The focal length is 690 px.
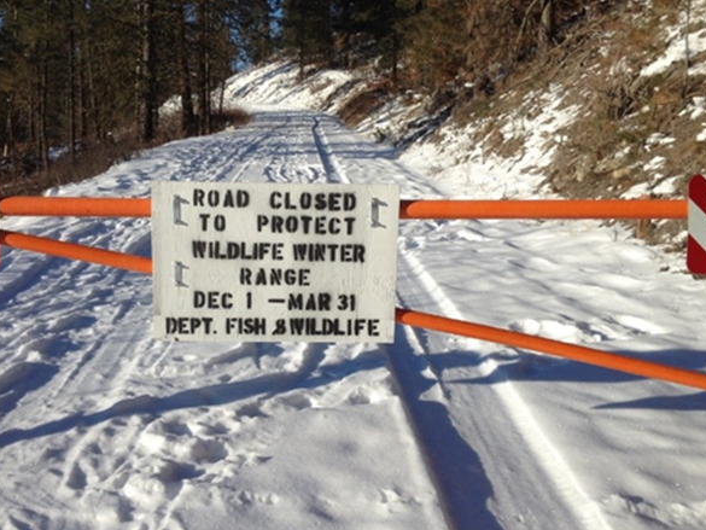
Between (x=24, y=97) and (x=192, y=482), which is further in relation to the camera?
(x=24, y=97)

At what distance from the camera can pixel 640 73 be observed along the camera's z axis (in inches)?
384

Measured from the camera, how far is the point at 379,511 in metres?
2.90

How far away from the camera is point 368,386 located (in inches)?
162

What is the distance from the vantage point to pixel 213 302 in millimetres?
3036

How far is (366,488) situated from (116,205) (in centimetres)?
168

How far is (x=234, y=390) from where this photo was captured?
4.05 meters

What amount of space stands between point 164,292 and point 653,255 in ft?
15.6

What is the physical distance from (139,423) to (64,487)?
602 millimetres

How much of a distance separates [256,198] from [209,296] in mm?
489

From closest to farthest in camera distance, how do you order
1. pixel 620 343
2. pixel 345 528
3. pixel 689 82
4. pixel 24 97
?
pixel 345 528
pixel 620 343
pixel 689 82
pixel 24 97

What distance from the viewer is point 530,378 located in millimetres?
4272

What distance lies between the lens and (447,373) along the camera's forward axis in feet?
14.5

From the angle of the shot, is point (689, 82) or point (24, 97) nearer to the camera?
point (689, 82)

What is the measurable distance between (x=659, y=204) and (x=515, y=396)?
1.49 metres

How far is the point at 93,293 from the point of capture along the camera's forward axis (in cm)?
597

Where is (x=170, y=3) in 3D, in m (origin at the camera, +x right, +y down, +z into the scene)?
(-3.91, -5.62, 14.60)

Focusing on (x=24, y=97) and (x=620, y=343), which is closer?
(x=620, y=343)

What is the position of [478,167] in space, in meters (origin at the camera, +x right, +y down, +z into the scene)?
(2.47, -1.93, 13.71)

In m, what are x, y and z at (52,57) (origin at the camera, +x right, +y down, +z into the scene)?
(-7.62, -5.26, 17.14)

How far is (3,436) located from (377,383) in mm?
2055

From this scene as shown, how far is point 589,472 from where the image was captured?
3206 millimetres

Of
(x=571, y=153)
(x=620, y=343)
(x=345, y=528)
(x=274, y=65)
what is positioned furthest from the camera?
(x=274, y=65)
